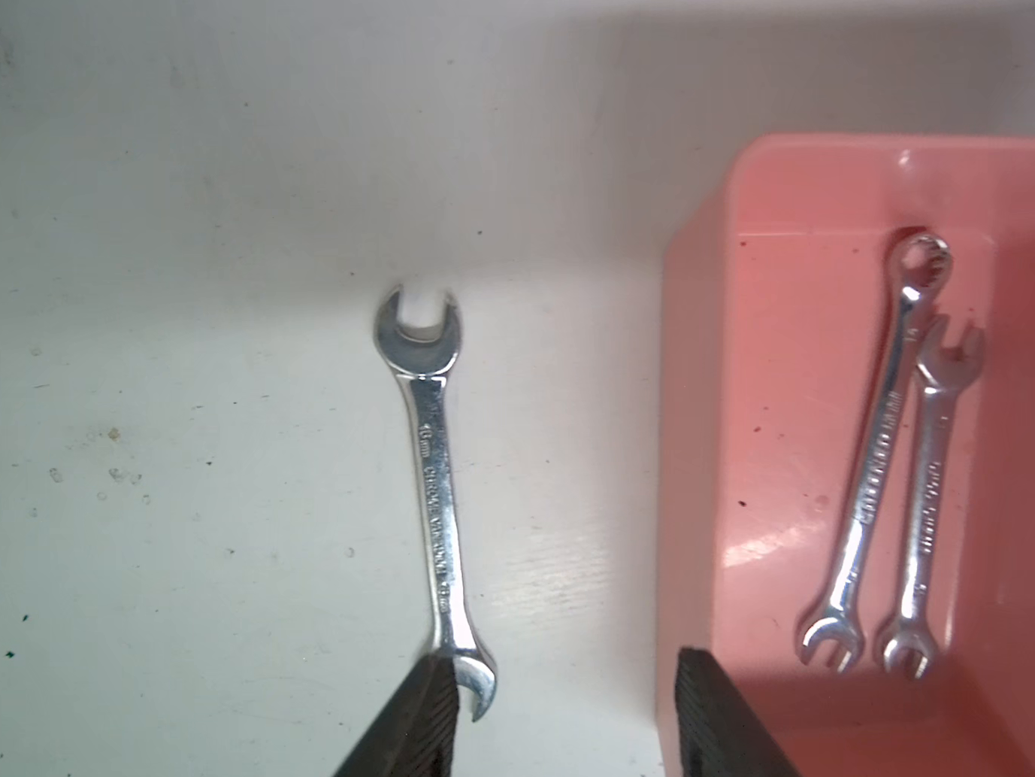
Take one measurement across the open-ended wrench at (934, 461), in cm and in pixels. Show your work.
True span ≈ 13.5 cm
Edge pixels: (905, 662), (951, 348)
Span in pixels = √((951 - 905)² + (662 - 348)²) = 317 px
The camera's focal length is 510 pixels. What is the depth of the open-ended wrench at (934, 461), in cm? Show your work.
Depth = focal length · true span / span in pixels = 510 · 13.5 / 317 = 21.7 cm
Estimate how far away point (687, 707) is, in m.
0.088
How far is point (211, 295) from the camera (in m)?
0.190
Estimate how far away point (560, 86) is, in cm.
18.8
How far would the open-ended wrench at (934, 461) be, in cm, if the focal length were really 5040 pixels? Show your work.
Depth = focal length · true span / span in pixels = 5040 · 13.5 / 317 = 214.6 cm
